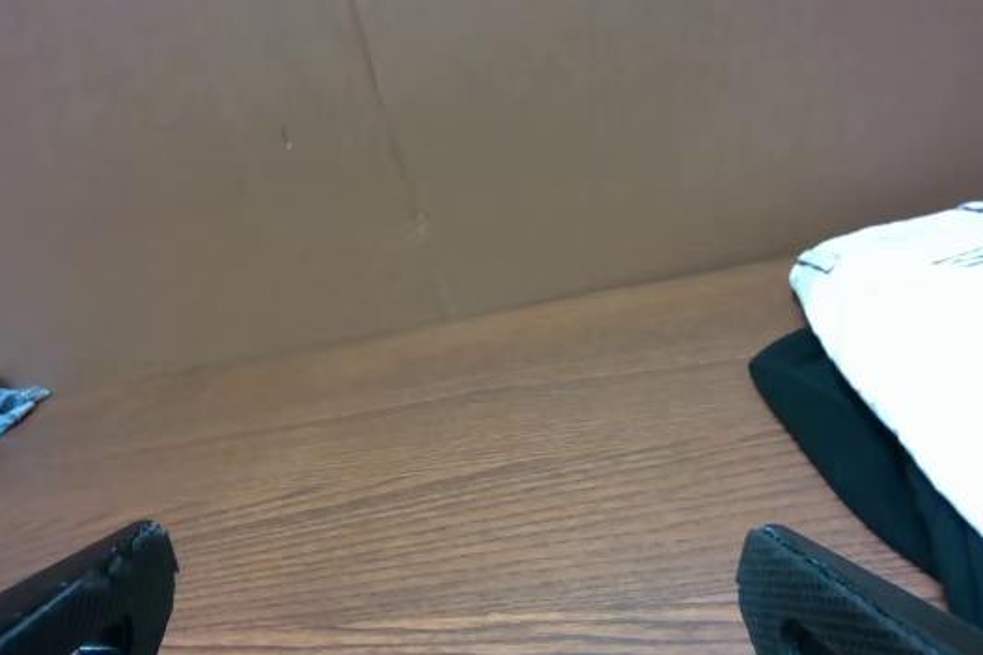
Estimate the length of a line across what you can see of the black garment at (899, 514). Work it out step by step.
Real span: about 3.3 cm
Edge pixels: (876, 534), (932, 487)
Apparent span = sqrt((932 - 876)^2 + (534 - 487)^2) = 73 px
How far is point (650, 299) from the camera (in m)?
0.577
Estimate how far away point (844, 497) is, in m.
0.311
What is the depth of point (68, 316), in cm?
71.0
